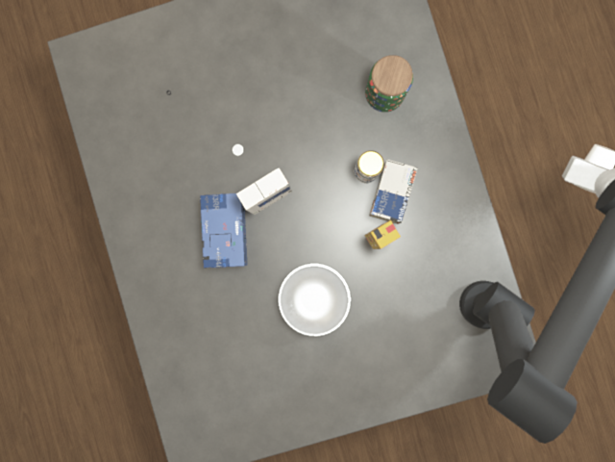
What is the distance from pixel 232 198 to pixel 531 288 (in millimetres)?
1151

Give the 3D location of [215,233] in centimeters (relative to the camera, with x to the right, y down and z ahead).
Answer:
(-19.6, 0.5, 140.0)

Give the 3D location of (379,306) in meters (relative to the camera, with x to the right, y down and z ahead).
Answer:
(0.156, 0.165, 1.449)

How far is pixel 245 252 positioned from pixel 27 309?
108.8cm

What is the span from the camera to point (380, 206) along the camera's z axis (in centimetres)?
138.2

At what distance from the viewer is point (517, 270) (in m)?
2.12

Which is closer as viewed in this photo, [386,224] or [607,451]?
[386,224]

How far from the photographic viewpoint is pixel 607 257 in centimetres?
101.2

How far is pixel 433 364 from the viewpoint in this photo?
4.735 ft

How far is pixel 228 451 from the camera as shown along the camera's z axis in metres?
1.45

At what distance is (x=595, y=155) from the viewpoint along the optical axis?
52.91 inches

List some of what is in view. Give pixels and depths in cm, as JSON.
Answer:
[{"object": "can", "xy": [369, 166], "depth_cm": 132.5}, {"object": "box", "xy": [382, 235], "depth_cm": 126.4}, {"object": "bowl", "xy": [314, 299], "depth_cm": 144.8}, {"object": "jar", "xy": [388, 83], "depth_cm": 131.2}]

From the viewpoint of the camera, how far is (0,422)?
2.13 m

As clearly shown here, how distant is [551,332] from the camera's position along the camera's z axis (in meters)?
0.94

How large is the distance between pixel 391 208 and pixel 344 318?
252 millimetres

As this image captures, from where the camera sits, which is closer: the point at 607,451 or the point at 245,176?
the point at 245,176

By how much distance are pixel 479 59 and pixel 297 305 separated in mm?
1148
